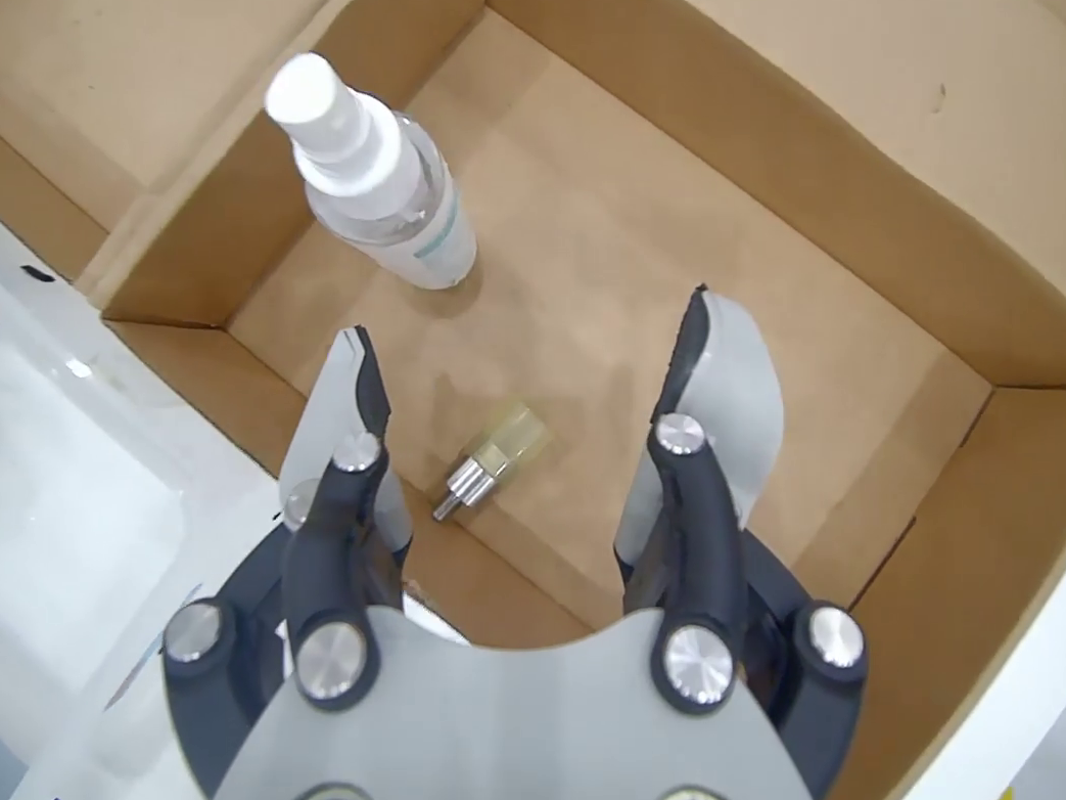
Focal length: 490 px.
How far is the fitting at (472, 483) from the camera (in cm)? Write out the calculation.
Actual span ≈ 6.0 cm
Edge pixels: (437, 520), (536, 416)
Apparent span = √((536 − 437)² + (520 − 416)²) = 144 px
Depth = focal length × actual span ÷ apparent span = 490 × 6.0 ÷ 144 = 20.4 cm
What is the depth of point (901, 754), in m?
0.151
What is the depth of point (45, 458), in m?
0.229
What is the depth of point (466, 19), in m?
0.226
